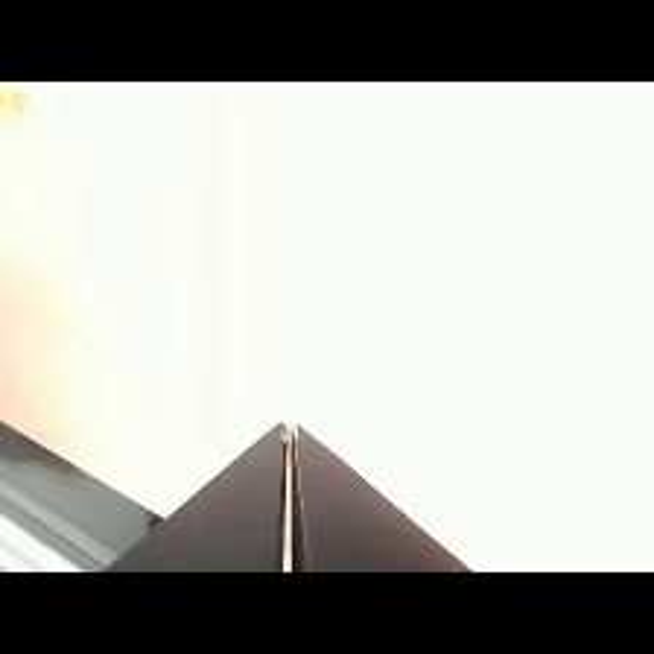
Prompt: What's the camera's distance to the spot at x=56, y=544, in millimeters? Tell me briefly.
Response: Depth: 565 millimetres.

